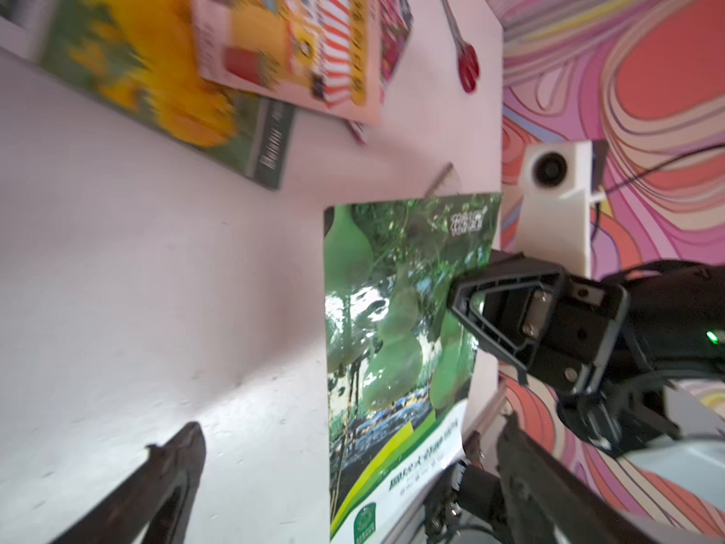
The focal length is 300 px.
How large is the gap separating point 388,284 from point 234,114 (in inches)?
6.07

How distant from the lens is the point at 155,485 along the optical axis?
70 mm

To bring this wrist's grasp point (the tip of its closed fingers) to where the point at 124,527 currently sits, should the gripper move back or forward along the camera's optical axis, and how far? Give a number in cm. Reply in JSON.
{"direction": "back", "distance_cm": 3.5}

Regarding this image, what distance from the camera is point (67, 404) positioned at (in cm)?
14.0

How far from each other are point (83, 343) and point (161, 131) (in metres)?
0.11

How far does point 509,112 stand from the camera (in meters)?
0.69

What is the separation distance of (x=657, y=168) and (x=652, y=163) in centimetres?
1.1

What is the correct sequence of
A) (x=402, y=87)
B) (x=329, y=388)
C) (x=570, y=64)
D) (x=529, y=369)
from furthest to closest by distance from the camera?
(x=570, y=64) > (x=402, y=87) > (x=529, y=369) > (x=329, y=388)

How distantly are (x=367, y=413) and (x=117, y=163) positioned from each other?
0.17 metres

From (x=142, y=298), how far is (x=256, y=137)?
0.12 m

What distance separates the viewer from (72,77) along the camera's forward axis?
0.13m

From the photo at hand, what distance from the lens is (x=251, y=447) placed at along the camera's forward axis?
0.22m

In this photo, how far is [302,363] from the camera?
0.25m

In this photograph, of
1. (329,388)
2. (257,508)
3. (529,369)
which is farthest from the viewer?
(257,508)

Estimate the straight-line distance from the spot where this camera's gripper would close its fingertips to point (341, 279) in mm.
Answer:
50

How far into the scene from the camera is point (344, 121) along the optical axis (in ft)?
0.91

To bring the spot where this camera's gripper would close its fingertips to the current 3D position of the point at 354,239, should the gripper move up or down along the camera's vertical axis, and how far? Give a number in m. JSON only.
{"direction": "up", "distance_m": 0.061}

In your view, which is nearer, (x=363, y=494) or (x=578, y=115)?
(x=363, y=494)

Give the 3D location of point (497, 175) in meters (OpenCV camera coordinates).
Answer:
(0.266, -0.179, 0.617)

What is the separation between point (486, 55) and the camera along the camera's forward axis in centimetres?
54.4

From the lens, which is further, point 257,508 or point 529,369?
point 257,508

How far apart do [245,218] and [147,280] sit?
7.0 cm

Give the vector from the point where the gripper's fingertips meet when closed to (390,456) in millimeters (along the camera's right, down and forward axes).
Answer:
(20, 46, 75)

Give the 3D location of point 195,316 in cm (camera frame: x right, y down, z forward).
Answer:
(-10.4, 2.6, 18.4)

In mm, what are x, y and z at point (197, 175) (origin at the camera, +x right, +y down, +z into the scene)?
(-101, -55, 180)

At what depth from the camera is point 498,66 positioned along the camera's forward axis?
0.59 meters
